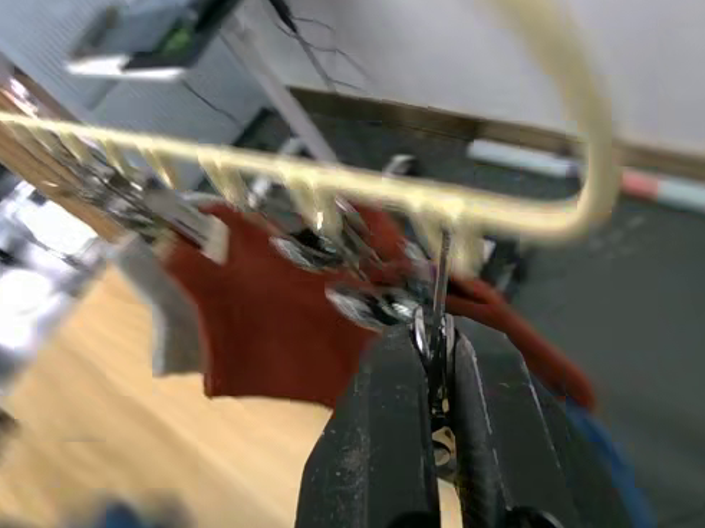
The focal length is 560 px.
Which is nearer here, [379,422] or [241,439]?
[379,422]

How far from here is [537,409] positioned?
0.070 m

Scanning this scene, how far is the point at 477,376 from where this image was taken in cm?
7.6

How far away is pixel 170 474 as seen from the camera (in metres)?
0.491

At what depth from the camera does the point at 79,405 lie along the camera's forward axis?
0.586m

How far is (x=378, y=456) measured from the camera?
0.211ft

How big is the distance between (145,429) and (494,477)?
20.79 inches

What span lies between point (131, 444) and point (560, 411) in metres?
0.541

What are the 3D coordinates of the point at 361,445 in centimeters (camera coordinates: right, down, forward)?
(0.1, 2.2, 6.7)

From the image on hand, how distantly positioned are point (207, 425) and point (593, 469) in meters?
0.471

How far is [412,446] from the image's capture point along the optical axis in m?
0.066

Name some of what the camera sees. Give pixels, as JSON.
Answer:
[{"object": "grey metal clip", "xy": [441, 279]}]

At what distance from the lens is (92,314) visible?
645mm

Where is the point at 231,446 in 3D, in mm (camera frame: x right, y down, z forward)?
(-100, 152, 467)

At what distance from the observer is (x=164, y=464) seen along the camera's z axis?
49.9 centimetres

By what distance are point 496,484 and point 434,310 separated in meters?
0.040
